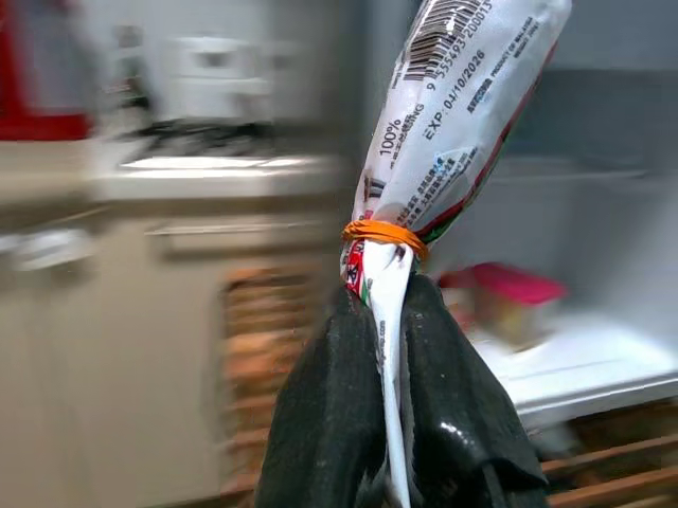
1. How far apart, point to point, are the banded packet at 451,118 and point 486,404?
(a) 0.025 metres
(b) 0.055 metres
b
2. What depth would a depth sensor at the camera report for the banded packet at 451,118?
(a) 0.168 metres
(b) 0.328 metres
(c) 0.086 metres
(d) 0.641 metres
c
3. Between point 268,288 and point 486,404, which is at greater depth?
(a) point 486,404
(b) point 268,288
b
